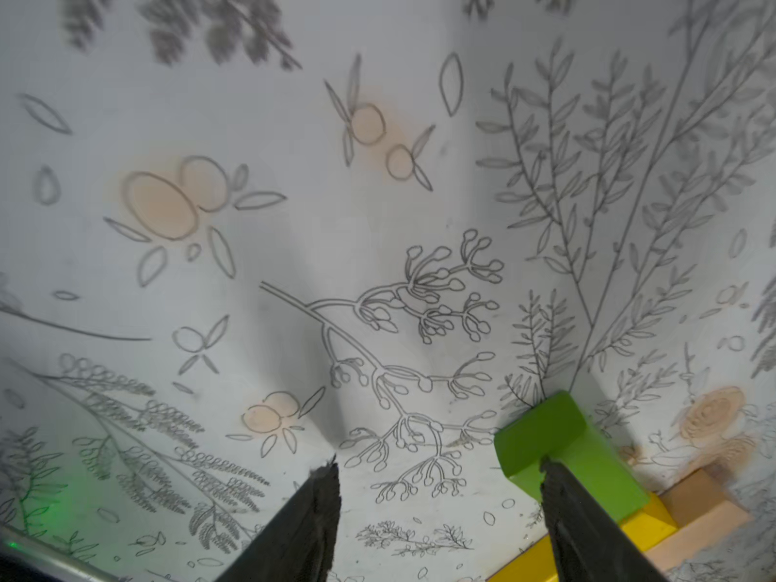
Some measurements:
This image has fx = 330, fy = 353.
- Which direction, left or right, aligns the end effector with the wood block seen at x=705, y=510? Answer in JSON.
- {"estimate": "right"}
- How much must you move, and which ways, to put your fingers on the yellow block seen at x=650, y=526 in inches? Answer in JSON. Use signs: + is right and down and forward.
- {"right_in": 3.6, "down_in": 2.2, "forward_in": 0.8}
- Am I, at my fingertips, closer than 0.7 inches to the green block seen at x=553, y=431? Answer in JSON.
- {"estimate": false}
